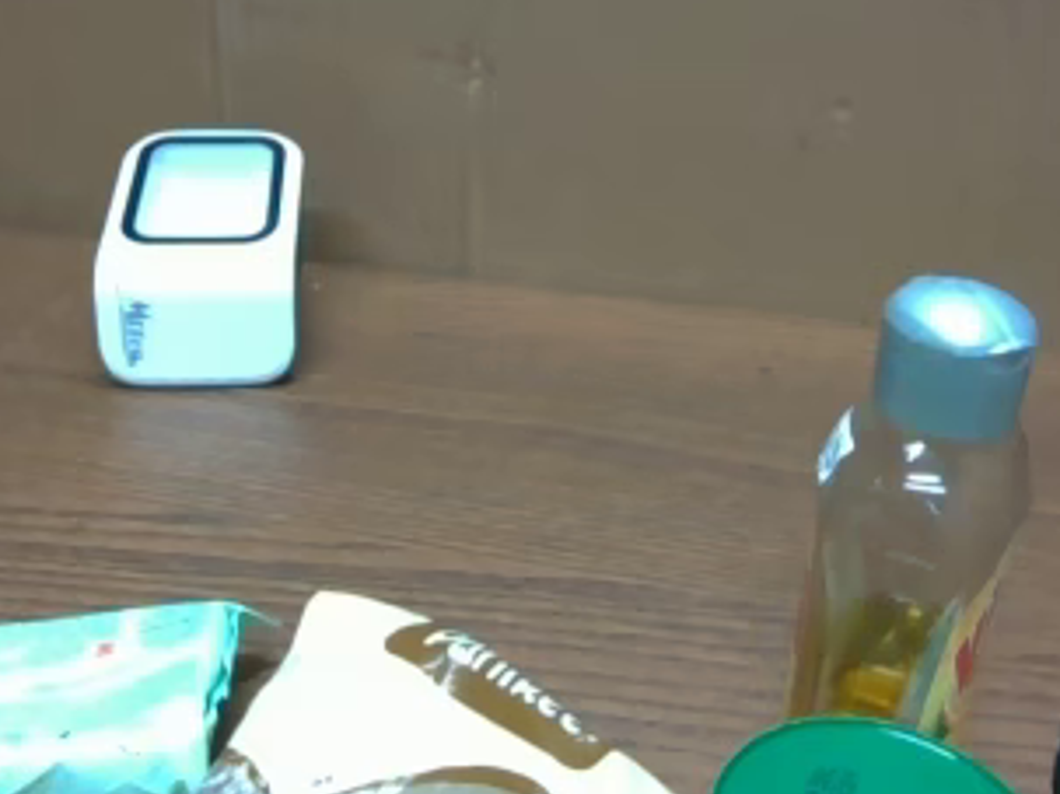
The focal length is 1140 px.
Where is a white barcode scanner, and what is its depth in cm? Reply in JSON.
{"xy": [201, 222], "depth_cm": 52.6}
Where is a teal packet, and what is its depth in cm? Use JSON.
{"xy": [71, 701], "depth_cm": 31.2}
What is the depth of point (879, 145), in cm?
56.3
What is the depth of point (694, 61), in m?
0.570
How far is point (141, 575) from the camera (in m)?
0.401
